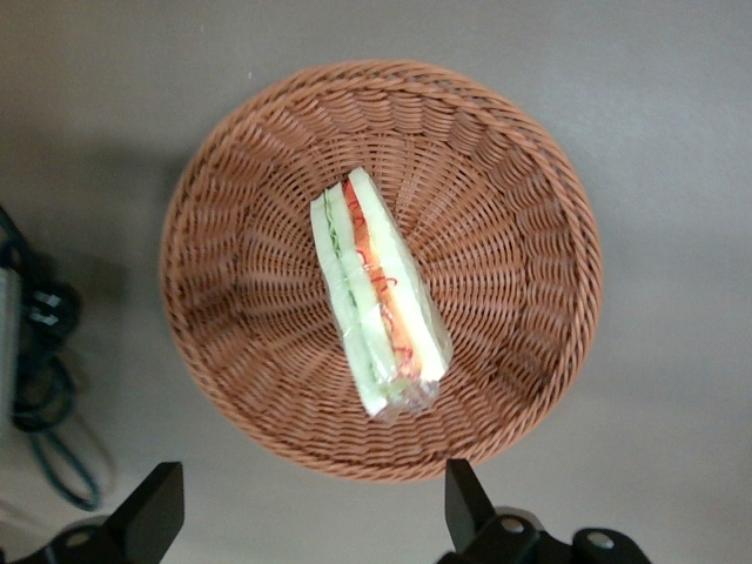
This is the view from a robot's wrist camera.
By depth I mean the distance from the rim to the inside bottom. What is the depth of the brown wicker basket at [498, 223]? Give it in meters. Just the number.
0.047

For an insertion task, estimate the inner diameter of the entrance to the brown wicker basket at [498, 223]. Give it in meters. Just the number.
0.274

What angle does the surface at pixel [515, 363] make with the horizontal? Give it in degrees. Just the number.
60

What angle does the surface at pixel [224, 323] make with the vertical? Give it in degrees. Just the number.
27

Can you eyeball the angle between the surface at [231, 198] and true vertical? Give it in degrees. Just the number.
27

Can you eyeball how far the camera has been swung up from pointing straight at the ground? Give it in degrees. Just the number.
18

